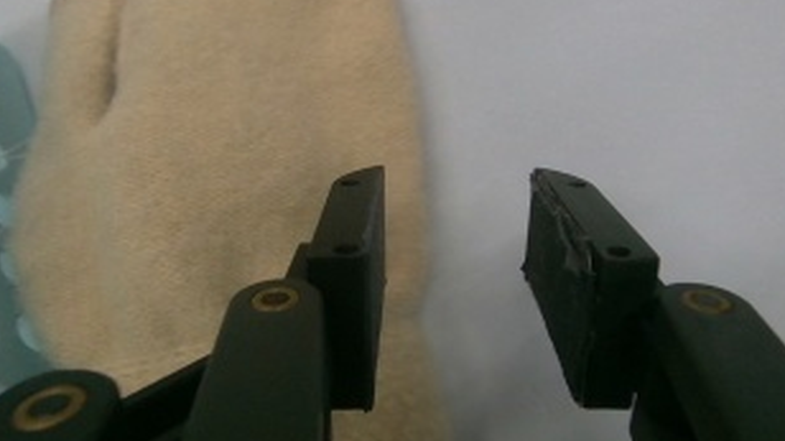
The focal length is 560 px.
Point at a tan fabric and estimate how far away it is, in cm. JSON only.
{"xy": [230, 95], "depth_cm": 12.9}
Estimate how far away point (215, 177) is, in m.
0.115
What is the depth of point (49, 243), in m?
0.117
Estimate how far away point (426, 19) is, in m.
0.144
